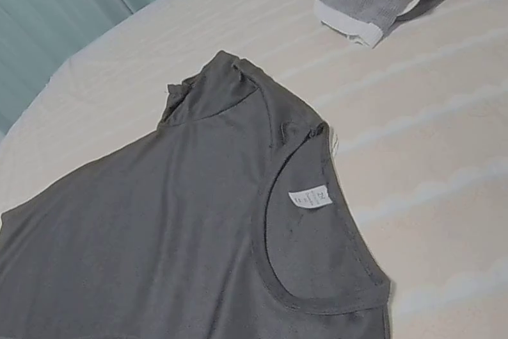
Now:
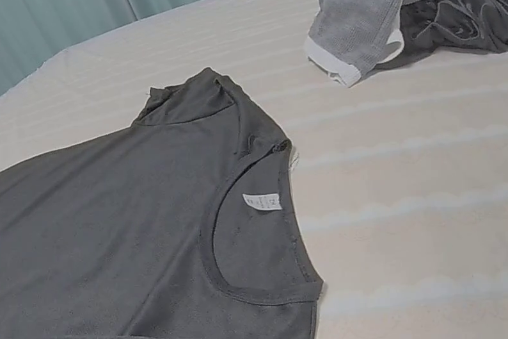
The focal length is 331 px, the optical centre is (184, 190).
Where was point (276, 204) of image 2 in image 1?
[325, 198]
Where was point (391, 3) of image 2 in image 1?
out of view
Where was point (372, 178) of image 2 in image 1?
[421, 151]
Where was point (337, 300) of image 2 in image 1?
[408, 298]
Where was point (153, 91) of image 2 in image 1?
[171, 88]
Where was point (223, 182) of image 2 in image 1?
[264, 180]
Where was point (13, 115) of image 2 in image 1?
[33, 139]
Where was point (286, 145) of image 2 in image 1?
[322, 127]
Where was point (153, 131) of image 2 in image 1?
[181, 132]
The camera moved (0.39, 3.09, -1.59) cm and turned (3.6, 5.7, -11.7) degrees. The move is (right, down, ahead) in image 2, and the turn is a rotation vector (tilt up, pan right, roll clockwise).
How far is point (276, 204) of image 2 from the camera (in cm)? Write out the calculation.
Match in image 1: (325, 198)
Lens distortion: too large to triangulate
Estimated depth ≈ 28.2 cm
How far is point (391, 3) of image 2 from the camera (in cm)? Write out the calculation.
Match in image 1: out of view, so can't triangulate
Estimated depth ≈ 33.4 cm
